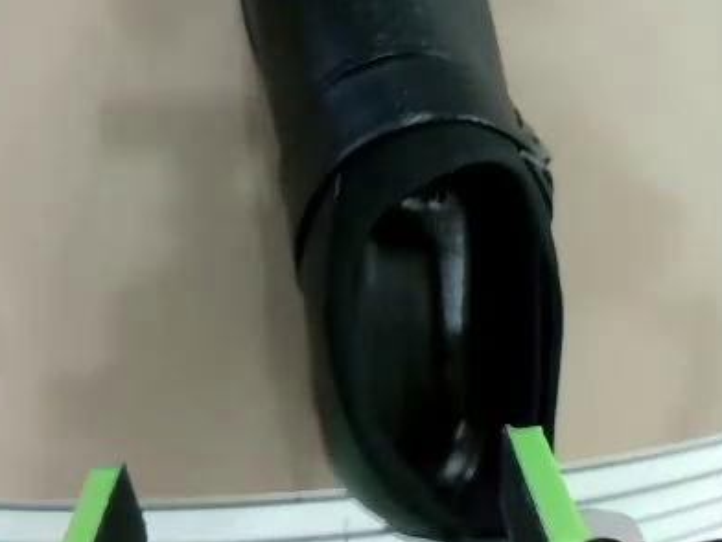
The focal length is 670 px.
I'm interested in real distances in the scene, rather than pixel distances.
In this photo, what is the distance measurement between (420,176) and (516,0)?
0.14 metres

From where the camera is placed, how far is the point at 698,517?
52.7cm

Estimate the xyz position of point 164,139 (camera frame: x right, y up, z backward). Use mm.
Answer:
(-69, 47, -227)

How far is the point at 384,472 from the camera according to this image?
172mm

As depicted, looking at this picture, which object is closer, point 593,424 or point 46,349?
point 46,349

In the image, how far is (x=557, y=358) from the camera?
0.19m

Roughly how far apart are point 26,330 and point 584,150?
236 mm

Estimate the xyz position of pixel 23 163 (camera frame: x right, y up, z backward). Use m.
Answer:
(-0.119, 0.038, -0.213)

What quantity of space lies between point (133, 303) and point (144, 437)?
53 millimetres

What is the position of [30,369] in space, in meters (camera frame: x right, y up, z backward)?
(-0.122, -0.037, -0.225)

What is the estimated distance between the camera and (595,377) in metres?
0.29

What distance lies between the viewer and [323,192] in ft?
0.54

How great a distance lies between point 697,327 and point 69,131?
0.30 meters

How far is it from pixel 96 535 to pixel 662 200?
273 mm

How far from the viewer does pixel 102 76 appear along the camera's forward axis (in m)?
0.22

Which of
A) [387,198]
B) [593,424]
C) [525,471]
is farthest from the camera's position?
[593,424]

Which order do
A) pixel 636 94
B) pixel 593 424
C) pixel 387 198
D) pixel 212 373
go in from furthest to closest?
pixel 593 424 → pixel 636 94 → pixel 212 373 → pixel 387 198

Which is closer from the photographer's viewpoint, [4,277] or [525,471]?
[525,471]

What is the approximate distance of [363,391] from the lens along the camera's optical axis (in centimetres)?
16.9

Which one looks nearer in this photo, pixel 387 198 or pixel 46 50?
pixel 387 198

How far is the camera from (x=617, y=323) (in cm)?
29.4

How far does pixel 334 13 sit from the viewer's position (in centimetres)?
17.7

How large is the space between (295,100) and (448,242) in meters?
0.06
